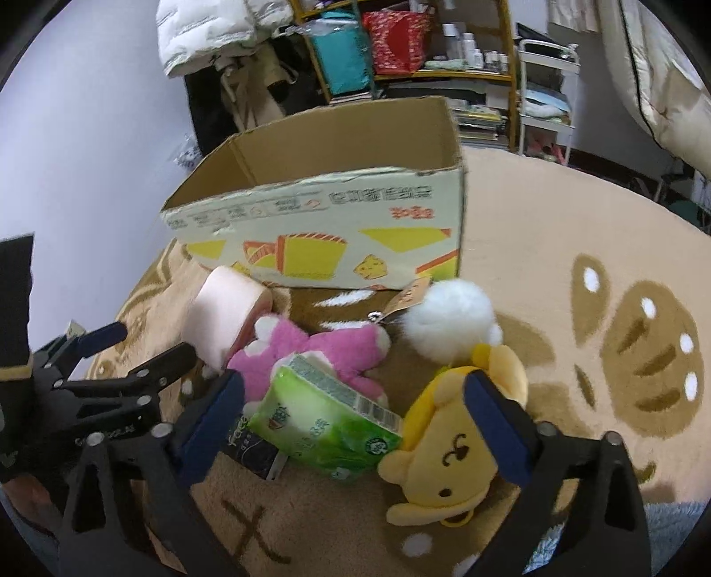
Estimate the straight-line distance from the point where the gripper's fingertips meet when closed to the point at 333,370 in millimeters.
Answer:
43

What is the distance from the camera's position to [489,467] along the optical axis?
110mm

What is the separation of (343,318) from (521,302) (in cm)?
14.9

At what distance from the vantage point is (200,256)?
0.233 m

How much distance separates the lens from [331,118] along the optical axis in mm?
234

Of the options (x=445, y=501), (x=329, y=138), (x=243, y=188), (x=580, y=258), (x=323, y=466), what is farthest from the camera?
(x=243, y=188)

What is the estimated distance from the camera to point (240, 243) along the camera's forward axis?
206 millimetres

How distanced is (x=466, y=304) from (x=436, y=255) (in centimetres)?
4.0

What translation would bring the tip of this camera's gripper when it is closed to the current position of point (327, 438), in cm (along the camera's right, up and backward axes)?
(-1.5, -3.9, -0.1)

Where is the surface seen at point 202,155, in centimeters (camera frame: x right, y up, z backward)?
(-61.0, 55.9, -87.7)

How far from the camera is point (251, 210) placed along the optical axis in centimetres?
16.9

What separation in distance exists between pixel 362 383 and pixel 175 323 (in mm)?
241

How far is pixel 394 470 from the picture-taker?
0.125 metres

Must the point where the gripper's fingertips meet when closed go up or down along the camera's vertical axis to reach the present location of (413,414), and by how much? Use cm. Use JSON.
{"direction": "down", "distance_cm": 3.0}

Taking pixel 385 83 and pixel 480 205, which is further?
pixel 385 83

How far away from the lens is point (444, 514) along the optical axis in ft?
0.351

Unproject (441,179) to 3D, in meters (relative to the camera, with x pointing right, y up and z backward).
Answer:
(0.045, 0.059, -0.127)

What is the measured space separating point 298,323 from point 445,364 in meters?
0.127

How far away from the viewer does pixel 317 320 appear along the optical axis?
232 mm

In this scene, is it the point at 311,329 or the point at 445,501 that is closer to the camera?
the point at 445,501

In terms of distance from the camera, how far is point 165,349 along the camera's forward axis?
0.257 meters

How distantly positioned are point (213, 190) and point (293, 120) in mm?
113

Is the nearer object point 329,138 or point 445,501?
point 445,501

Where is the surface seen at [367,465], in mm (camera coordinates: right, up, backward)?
(7, -95, -132)

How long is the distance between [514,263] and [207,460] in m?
0.253

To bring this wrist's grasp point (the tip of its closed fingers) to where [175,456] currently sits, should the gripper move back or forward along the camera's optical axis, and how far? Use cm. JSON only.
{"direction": "back", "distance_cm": 7.3}

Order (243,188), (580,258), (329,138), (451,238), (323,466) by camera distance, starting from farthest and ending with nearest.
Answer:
(243,188), (329,138), (580,258), (451,238), (323,466)
